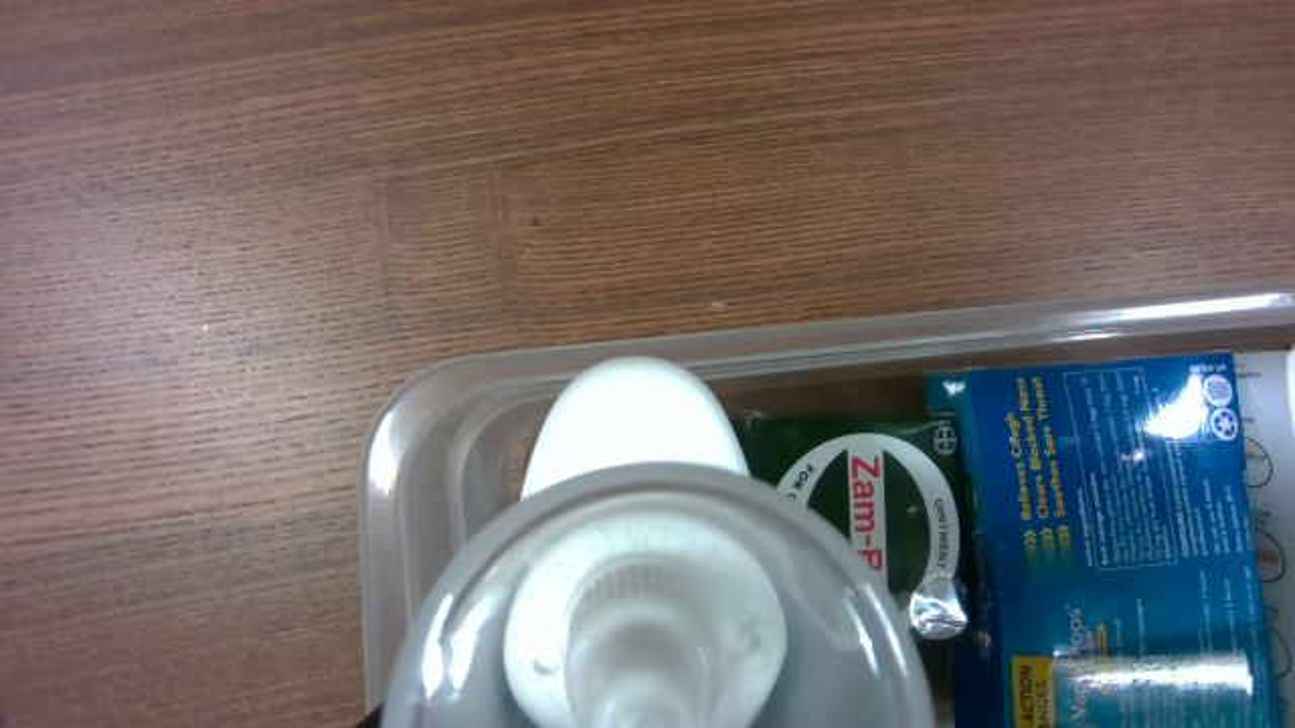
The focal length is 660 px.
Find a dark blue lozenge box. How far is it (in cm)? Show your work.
Position in the image: (1117, 640)
Edge pixels: (972, 560), (1250, 535)
Span in the image = √((1250 − 972)² + (560 − 535)²) = 279 px
Actual span ≈ 7.2 cm
Depth = focal length × actual span / span in the image = 660 × 7.2 / 279 = 17.0 cm
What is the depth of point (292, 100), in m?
0.21
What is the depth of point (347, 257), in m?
0.20
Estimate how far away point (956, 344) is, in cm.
21.6
